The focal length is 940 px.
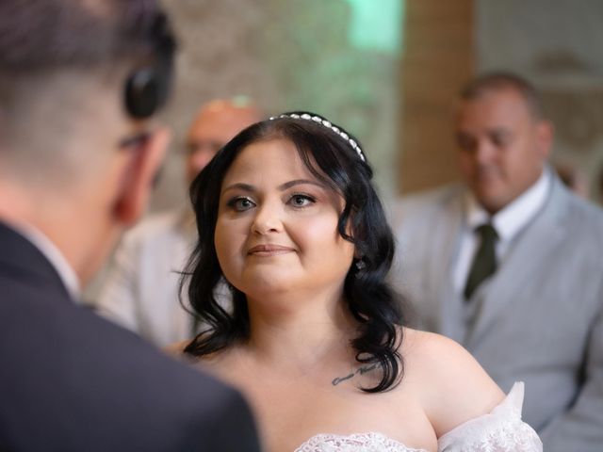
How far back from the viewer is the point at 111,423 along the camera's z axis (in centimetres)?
89

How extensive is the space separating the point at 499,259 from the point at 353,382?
1.68 m

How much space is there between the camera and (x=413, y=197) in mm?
3787

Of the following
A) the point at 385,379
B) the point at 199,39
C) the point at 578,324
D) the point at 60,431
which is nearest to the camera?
the point at 60,431

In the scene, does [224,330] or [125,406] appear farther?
[224,330]

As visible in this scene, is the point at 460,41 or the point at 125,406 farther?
the point at 460,41

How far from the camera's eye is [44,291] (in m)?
0.96

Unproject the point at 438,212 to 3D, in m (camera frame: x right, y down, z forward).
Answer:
(0.52, -0.05, 3.61)

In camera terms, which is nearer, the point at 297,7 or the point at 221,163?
the point at 221,163

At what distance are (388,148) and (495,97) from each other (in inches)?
86.7

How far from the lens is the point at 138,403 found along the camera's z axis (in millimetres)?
901

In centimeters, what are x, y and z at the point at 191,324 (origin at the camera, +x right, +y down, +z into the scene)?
(-40, 36, 347)

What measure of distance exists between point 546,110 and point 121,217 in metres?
4.93

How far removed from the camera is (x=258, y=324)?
6.21 ft

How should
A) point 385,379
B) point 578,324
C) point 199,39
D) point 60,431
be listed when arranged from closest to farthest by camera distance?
point 60,431, point 385,379, point 578,324, point 199,39

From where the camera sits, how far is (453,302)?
3.26m

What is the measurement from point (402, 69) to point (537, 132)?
228 centimetres

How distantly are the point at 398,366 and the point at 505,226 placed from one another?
1.75 metres

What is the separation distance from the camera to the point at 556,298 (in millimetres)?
3080

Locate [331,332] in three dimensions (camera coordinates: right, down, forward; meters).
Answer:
(0.06, 0.21, 1.88)

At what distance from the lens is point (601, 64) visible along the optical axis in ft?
18.5

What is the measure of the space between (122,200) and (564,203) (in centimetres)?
265

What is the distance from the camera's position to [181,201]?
515 centimetres
